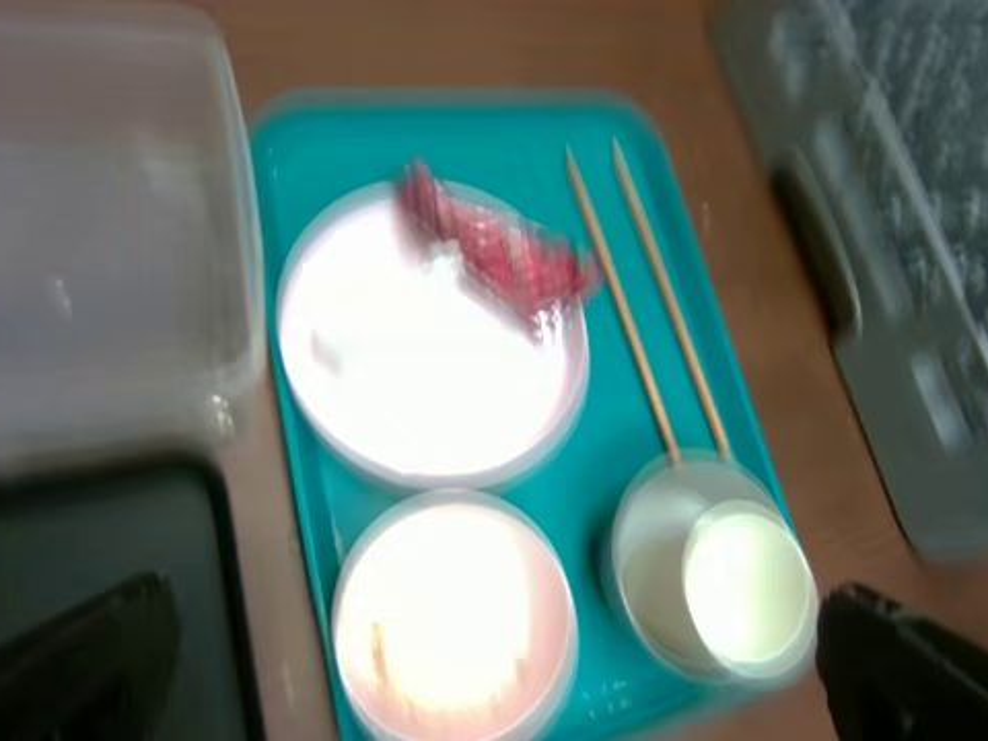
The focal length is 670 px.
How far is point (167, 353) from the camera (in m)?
0.357
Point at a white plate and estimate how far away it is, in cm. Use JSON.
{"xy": [439, 394], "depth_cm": 40.0}
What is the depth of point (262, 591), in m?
0.341
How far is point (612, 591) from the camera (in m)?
0.369
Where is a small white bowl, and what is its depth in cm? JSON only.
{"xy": [451, 614], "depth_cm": 35.3}
